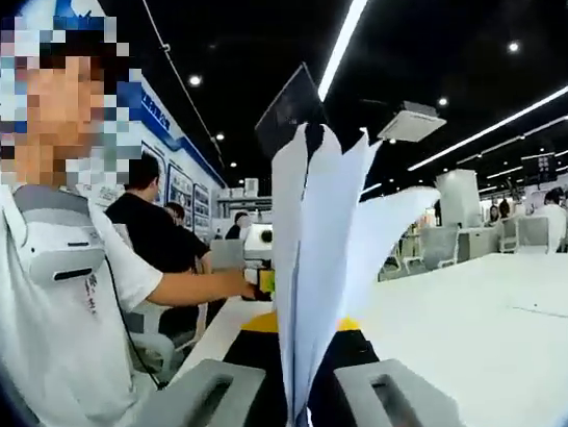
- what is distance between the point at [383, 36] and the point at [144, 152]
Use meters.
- About 2.9m
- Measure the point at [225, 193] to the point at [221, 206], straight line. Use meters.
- About 0.4m
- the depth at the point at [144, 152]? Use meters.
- About 1.9m
